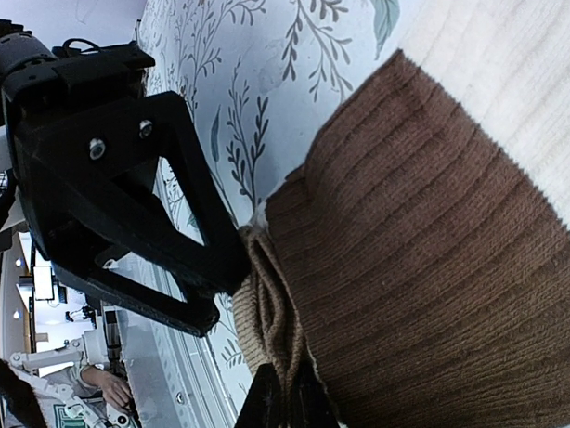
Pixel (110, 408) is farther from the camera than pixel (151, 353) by 391 mm.
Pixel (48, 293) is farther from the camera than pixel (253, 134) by 2526 mm.
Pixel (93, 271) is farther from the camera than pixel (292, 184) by 23 mm.
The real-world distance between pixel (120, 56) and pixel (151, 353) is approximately 290 mm.
